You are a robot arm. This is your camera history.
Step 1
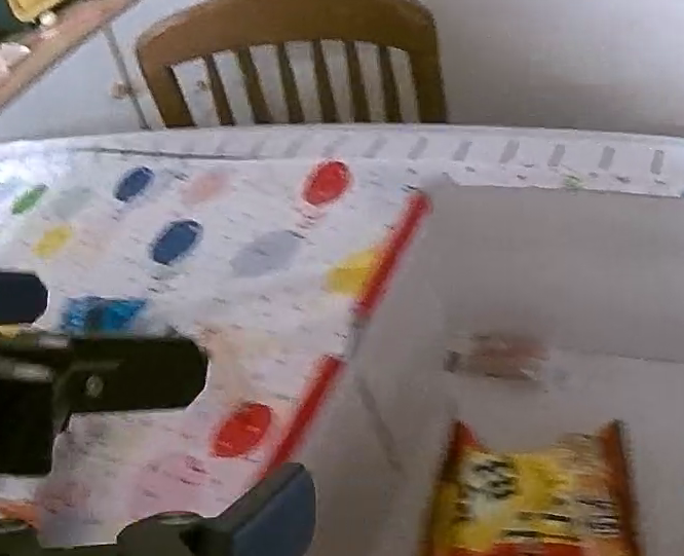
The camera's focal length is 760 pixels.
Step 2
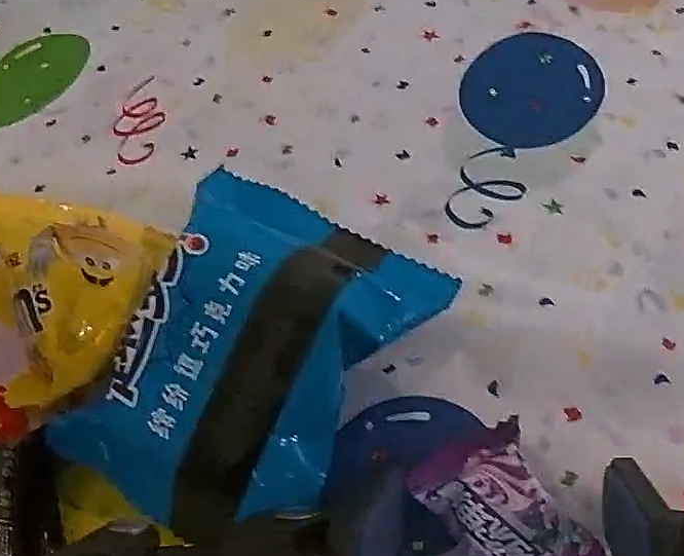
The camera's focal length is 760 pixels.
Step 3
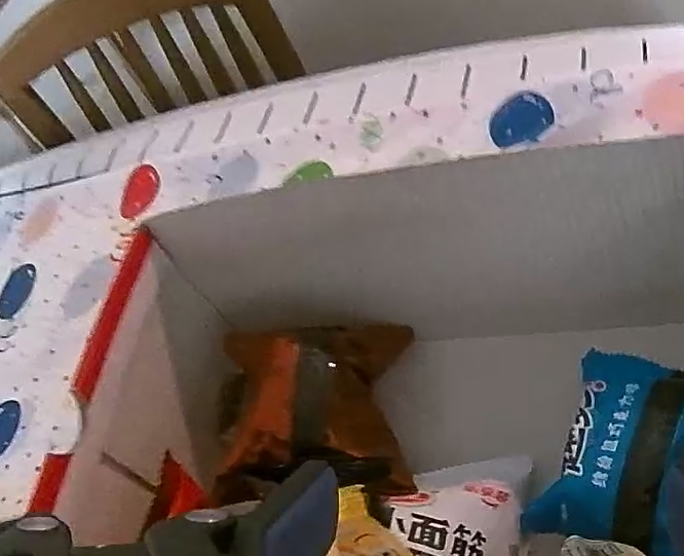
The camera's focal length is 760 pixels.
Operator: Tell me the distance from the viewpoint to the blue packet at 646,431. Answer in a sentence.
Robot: From the look of it, the blue packet at 646,431 is 24.1 centimeters from the camera.
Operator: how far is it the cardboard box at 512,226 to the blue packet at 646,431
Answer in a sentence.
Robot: The segment joining the cardboard box at 512,226 and the blue packet at 646,431 has a length of 9.0 centimeters.
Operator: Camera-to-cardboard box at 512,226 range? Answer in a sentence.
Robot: Seen from the camera, the cardboard box at 512,226 lies at a depth of 28.1 centimeters.
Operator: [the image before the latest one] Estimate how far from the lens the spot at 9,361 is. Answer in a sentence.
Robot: The camera is separated from the spot at 9,361 by 19.6 centimeters.
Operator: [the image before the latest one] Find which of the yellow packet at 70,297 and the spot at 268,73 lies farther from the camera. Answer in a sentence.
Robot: For the yellow packet at 70,297 versus the spot at 268,73, the deeper object is the spot at 268,73.
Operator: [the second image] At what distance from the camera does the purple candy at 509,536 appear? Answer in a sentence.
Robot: Measured from the camera, the purple candy at 509,536 is 14.8 centimeters away.
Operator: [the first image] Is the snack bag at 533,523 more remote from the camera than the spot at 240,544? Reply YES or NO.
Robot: YES
